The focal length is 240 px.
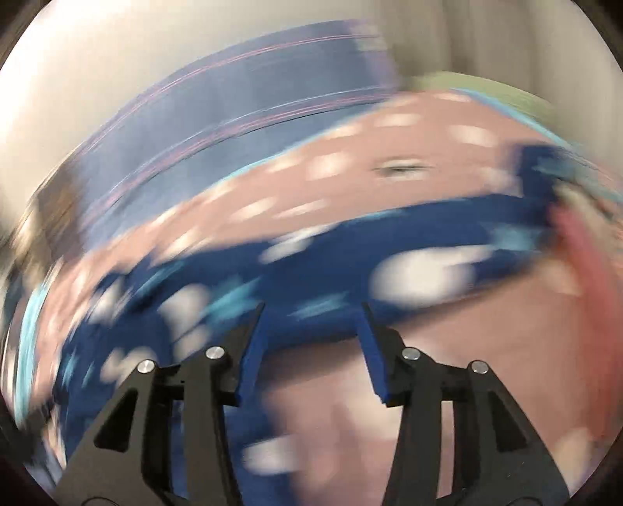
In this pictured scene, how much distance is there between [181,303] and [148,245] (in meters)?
0.439

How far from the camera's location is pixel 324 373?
15.7 centimetres

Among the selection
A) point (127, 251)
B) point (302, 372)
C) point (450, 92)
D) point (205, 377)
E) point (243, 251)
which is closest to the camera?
point (205, 377)

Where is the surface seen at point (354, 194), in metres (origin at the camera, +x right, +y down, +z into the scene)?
(0.067, -0.083, 0.371)

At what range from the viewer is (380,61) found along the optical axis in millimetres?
743

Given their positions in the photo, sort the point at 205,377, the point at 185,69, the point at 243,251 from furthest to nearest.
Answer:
the point at 185,69
the point at 243,251
the point at 205,377

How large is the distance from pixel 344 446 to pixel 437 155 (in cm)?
43.9

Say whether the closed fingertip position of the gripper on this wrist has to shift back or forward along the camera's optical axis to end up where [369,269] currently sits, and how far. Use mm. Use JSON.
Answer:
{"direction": "forward", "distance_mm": 61}

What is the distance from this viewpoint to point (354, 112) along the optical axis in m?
0.765

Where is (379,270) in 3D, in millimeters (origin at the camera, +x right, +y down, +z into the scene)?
(54, 19, 186)

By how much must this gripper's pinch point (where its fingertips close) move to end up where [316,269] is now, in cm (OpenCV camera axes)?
(0.3, -1.7, 8.2)

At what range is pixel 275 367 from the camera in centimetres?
17.0

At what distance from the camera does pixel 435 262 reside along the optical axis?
0.168 m

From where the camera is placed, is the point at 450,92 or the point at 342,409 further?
the point at 450,92

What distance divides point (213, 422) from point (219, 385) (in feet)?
0.056

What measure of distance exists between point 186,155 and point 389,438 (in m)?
0.891

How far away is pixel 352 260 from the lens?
0.205 m

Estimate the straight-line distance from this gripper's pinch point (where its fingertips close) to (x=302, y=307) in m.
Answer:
0.054

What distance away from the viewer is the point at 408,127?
450mm

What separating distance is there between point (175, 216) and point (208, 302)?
0.479m

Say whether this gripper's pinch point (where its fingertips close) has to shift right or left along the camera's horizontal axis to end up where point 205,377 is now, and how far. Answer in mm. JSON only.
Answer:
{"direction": "left", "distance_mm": 35}

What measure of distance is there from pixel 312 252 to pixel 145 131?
2.968 feet

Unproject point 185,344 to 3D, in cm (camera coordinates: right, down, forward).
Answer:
(-12.2, 9.4, 19.5)

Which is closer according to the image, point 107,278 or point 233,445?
point 233,445

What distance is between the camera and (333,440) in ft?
0.394

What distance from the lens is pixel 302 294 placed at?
0.193m

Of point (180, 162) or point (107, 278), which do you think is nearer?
point (107, 278)
